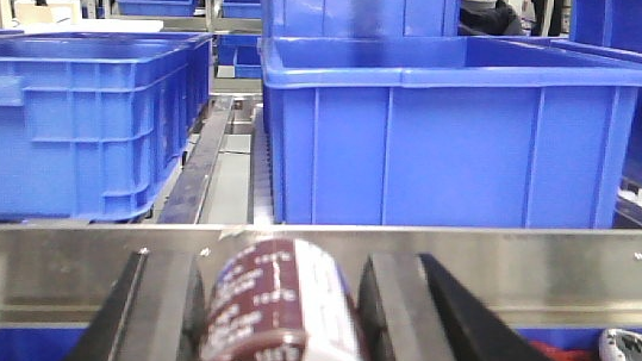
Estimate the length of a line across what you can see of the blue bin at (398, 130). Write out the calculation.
Real size ≈ 33.9 cm
Edges: (268, 128), (627, 135)
Size in the image = √((627 - 268)² + (135 - 128)²) = 359 px
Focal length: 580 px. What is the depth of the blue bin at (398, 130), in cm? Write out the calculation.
Depth = focal length · real size / size in the image = 580 · 33.9 / 359 = 54.8 cm
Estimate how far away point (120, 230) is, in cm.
54.2
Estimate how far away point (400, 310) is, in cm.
9.7
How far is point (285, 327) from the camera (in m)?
0.086
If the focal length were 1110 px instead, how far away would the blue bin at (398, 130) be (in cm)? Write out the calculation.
Depth = focal length · real size / size in the image = 1110 · 33.9 / 359 = 104.8 cm
